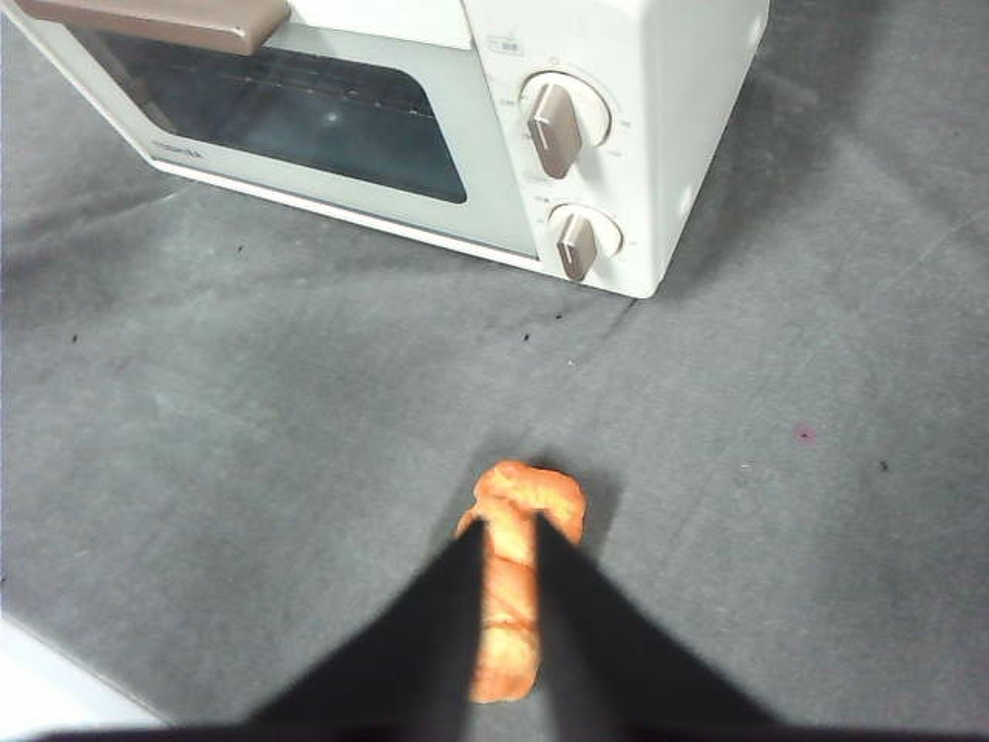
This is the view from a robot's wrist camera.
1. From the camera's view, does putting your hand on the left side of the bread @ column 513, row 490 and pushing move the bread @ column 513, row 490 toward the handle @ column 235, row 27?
no
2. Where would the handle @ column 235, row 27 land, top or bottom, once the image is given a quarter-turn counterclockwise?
bottom
